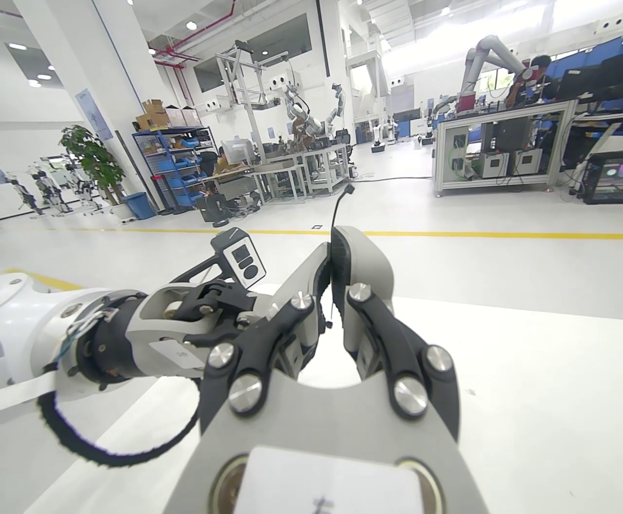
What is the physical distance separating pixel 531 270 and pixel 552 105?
6.473 feet

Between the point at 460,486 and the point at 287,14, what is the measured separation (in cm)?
725.8

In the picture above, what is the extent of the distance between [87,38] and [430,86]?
6456mm

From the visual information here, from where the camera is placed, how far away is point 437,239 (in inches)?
78.06

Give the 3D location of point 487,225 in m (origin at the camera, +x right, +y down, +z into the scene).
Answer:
(1.478, -0.143, 2.031)

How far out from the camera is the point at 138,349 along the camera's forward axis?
5.57 inches

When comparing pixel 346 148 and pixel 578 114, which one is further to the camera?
pixel 346 148

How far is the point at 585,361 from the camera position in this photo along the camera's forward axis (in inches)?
12.42

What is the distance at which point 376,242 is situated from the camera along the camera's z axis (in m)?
2.15

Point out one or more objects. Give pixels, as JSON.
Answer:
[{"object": "zip tie", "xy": [336, 209]}]

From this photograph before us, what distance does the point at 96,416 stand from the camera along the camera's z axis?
107.8 centimetres

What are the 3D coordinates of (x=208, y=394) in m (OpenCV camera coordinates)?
(-0.034, 0.043, 0.061)

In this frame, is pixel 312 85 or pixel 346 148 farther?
pixel 312 85

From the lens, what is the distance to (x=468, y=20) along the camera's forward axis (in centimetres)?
464.8

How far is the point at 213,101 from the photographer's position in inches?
217.28

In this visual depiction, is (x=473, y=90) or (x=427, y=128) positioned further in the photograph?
(x=427, y=128)

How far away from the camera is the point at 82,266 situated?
2.78 metres

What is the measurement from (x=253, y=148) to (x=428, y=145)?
4.29m
